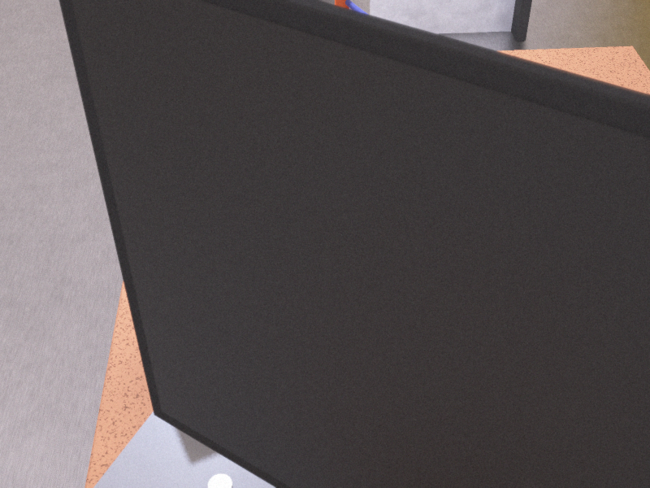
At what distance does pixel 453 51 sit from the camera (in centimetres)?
26.2

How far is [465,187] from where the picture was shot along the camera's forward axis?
28.9cm

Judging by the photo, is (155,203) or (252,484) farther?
(252,484)

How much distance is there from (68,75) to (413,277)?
95.98 inches

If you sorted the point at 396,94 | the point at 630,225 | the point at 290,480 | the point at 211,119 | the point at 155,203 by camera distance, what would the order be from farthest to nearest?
the point at 290,480 → the point at 155,203 → the point at 211,119 → the point at 396,94 → the point at 630,225

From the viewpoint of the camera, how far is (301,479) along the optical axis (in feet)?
1.571

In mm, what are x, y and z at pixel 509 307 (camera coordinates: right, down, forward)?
(68, 23, 308)

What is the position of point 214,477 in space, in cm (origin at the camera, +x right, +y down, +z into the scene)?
(-8.4, 17.7, 63.7)

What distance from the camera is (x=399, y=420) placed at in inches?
15.36

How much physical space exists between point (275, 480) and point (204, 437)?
2.15 inches

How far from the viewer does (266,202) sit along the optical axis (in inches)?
13.98

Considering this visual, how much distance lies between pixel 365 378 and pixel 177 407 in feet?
0.578

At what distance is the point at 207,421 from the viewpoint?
1.659 feet

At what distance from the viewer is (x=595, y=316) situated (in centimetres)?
28.8

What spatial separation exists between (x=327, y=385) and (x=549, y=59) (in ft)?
2.744

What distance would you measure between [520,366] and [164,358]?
0.784 ft

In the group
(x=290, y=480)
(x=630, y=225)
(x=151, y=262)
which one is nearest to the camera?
(x=630, y=225)

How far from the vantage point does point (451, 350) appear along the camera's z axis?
13.43 inches

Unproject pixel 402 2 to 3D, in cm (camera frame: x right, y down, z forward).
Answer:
(24.6, -76.4, 266.2)

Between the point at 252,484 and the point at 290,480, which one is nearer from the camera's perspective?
the point at 290,480

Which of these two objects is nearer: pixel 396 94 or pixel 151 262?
pixel 396 94

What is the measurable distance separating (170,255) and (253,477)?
0.277 metres

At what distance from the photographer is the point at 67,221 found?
80.00 inches
